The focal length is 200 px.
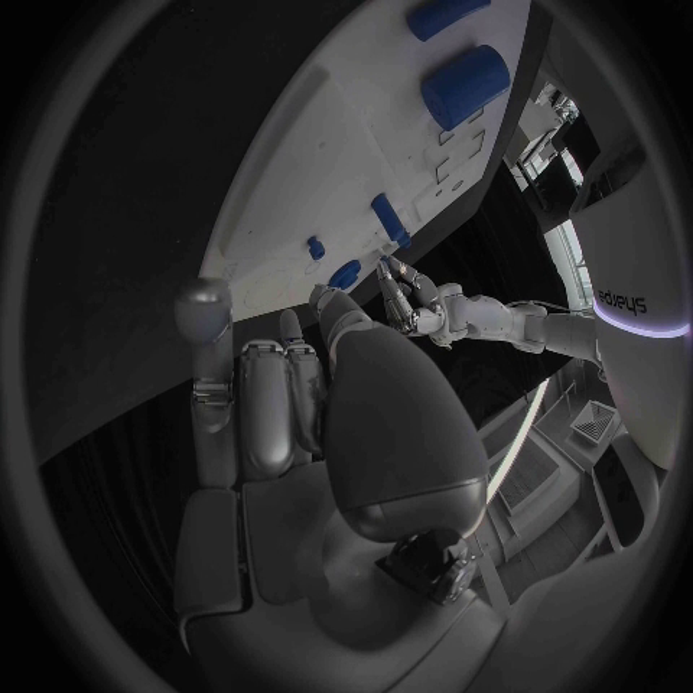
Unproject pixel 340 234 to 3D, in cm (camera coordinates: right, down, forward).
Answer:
(-0.2, -9.2, 19.1)

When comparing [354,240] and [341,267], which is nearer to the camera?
[354,240]

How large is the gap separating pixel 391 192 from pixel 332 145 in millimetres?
102

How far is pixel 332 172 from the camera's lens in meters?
0.110

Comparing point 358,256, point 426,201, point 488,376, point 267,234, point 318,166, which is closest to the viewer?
point 318,166

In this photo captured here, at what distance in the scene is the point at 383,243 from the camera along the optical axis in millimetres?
325

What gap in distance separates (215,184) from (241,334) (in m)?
0.223

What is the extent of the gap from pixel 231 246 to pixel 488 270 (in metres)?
1.581

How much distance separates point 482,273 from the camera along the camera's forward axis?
1.154m

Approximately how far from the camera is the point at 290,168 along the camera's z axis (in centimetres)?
8.9

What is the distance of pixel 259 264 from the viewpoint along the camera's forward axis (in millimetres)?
168

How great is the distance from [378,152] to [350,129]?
0.125 feet

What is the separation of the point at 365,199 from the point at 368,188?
13mm

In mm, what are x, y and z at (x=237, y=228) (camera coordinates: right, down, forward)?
(-63, -56, 100)

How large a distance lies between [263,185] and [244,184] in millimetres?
14

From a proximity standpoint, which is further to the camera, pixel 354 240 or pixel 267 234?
pixel 354 240

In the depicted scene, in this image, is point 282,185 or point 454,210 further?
point 454,210

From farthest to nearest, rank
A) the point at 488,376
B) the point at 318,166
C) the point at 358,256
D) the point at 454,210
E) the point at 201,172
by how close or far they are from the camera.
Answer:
the point at 488,376 > the point at 454,210 > the point at 358,256 > the point at 318,166 > the point at 201,172

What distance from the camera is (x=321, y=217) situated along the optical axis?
0.146m

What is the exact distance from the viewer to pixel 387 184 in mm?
154

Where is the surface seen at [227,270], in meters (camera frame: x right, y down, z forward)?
(-0.096, -0.050, 0.143)

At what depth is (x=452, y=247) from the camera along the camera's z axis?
46.48 inches

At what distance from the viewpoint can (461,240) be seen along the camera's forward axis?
1.153m
